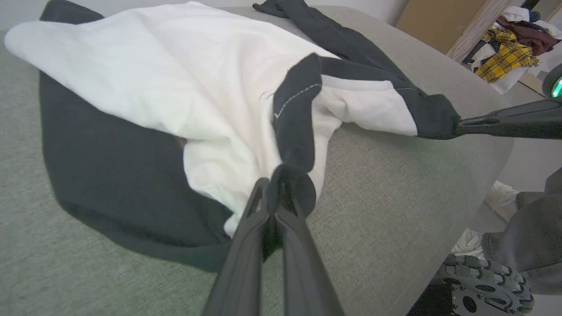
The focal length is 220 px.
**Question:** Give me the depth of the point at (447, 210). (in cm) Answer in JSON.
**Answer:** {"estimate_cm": 20.5}

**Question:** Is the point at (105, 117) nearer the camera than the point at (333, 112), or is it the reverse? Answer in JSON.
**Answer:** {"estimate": "point at (105, 117)"}

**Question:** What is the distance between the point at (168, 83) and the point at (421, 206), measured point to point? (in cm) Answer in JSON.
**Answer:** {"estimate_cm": 24.0}

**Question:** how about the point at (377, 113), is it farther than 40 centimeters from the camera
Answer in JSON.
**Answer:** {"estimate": false}

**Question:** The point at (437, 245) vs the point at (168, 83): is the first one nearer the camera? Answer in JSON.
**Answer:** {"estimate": false}

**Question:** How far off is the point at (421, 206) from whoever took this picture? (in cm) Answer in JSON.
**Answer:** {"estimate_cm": 19.7}

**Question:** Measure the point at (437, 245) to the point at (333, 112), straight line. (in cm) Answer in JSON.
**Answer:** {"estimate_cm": 15.1}

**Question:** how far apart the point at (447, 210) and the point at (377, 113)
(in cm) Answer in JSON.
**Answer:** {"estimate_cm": 11.9}

